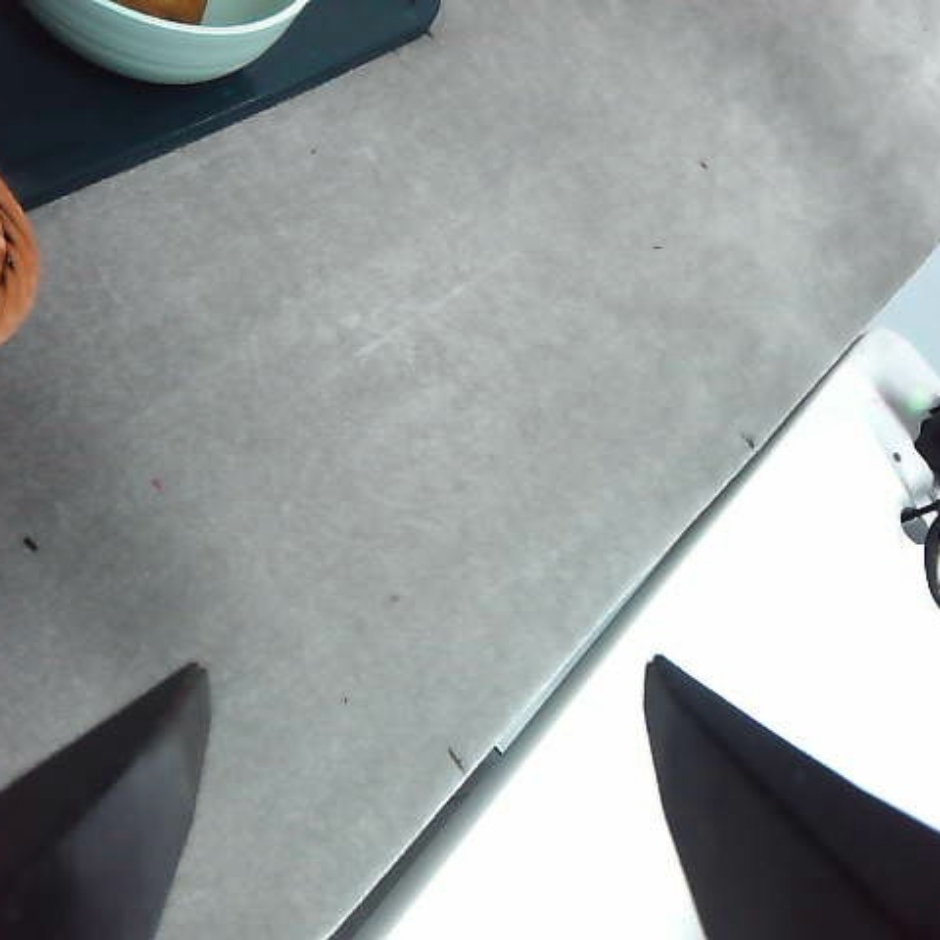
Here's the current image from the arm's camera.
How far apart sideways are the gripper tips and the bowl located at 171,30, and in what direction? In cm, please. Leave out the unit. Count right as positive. -8.9
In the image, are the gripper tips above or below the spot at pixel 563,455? below
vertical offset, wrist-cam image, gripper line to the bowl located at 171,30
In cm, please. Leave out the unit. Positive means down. -10.5
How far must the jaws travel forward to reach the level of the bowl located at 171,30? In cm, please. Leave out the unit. 23.4
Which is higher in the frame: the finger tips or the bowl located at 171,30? the bowl located at 171,30
